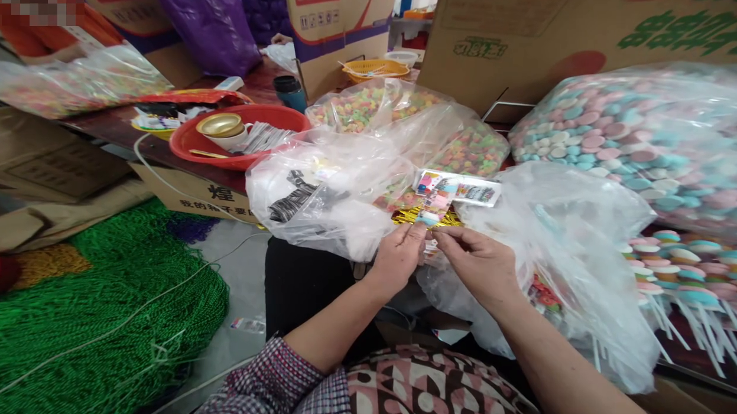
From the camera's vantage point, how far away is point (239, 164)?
1.254 ft

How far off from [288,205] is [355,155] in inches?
7.15

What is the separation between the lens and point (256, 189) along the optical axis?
32.0 centimetres

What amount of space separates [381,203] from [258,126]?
42.3 centimetres

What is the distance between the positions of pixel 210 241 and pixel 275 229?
1.023 metres

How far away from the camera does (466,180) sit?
34.2 cm

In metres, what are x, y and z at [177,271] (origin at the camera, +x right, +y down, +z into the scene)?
(-0.891, 0.396, 0.867)

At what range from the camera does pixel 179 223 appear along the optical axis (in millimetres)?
983

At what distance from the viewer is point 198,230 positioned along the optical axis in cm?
101.8

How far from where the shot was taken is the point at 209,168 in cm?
46.6

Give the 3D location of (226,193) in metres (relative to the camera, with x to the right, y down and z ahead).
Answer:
(-0.511, -0.067, 0.662)

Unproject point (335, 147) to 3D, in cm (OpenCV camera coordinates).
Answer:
(-6.8, -16.1, 37.6)

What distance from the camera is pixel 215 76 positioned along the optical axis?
2.650 feet

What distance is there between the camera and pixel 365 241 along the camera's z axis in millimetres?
299

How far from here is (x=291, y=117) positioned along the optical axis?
468 millimetres

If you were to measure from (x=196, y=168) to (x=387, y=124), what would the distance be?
51.1cm

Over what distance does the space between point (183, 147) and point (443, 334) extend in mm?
1127

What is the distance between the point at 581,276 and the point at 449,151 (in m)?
0.373
